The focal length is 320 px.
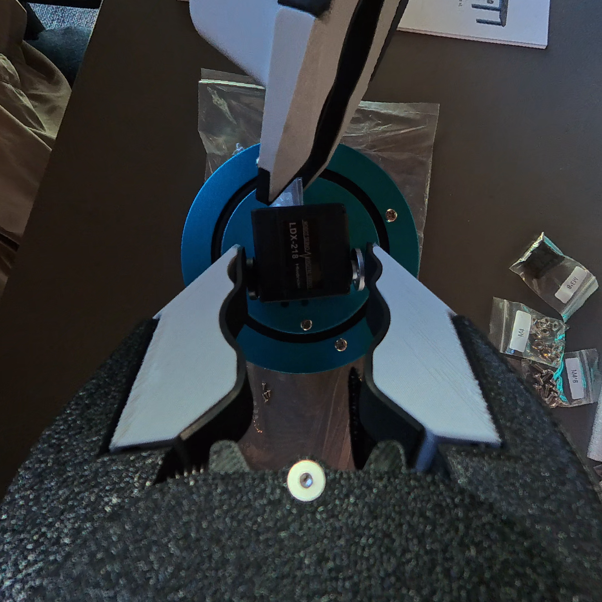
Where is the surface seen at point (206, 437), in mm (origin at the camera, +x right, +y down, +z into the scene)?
(-20, 28, 69)

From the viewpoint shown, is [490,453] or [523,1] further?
[523,1]

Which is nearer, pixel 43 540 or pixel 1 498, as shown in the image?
pixel 43 540

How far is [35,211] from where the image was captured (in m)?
0.23

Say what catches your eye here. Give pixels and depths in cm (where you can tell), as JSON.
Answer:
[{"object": "small clear plastic scrap", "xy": [294, 188]}, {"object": "brown worktop", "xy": [504, 147], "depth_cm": 23.1}, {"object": "clear plastic bag", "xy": [393, 131]}]

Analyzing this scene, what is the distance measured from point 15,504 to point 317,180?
14.9 centimetres

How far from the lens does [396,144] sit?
230 mm

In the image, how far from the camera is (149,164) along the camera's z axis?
22.8 centimetres

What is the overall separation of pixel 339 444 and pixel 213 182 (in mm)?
196

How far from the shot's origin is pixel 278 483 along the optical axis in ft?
0.18

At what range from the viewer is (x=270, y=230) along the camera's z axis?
0.13m

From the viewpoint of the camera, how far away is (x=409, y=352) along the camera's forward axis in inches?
3.16

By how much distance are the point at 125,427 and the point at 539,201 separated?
294 millimetres

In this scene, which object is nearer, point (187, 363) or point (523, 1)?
point (187, 363)

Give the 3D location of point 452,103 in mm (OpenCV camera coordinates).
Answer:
(116, -153, 229)

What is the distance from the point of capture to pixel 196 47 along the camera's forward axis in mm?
225

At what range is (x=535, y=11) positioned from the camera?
22.6 centimetres

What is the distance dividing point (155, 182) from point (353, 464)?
253 mm
